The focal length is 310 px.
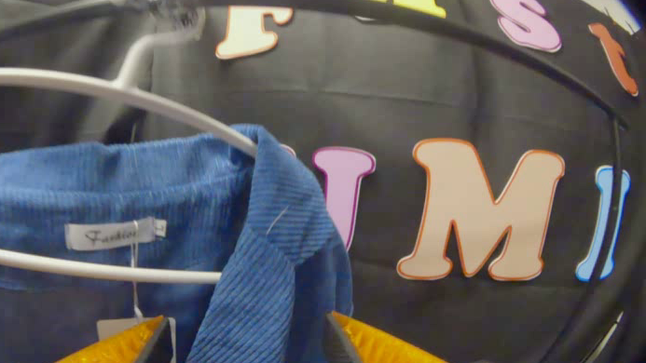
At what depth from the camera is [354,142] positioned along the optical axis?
0.57 m

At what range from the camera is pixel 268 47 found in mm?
641

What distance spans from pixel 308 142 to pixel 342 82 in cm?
16.4

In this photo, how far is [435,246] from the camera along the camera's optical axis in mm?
540

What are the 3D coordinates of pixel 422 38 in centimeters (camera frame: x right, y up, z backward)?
(24.2, 35.2, -56.7)

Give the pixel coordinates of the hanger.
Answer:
(38, 80)

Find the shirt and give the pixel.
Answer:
[94,194]

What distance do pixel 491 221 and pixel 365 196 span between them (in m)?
0.27

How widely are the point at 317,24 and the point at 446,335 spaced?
84.1 centimetres

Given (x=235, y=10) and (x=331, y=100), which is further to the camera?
(x=235, y=10)

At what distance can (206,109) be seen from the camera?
0.65 m

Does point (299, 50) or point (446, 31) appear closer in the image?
point (446, 31)

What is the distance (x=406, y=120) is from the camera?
554 millimetres

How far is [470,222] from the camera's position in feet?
1.73

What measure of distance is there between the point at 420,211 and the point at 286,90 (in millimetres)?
390

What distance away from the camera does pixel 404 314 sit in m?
0.55

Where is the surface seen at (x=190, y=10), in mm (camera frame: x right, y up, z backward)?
(-65, 110, -128)

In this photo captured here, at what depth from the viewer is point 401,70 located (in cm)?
57.0

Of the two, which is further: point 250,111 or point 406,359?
point 250,111
